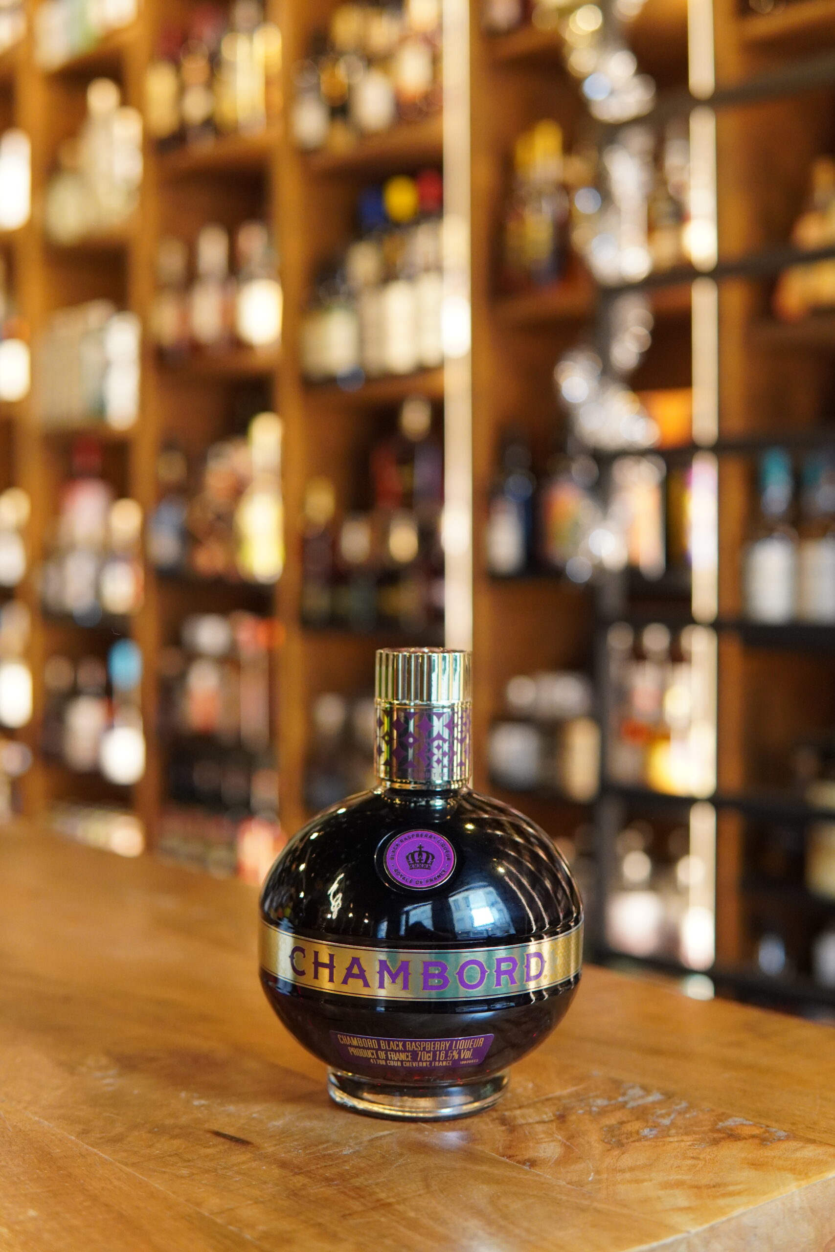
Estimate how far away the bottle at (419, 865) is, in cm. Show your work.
Edges: (419, 646), (419, 1119)
Real size ≈ 17.9 cm
Size in the image = 1119 - 646 = 473 px
Focal length ≈ 1560 px
Depth = focal length * real size / size in the image = 1560 * 17.9 / 473 = 59.0 cm
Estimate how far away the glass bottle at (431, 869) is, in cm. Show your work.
Edges: (417, 646), (417, 1119)
Real size ≈ 18.0 cm
Size in the image = 1119 - 646 = 473 px
Depth = focal length * real size / size in the image = 1560 * 18.0 / 473 = 59.4 cm
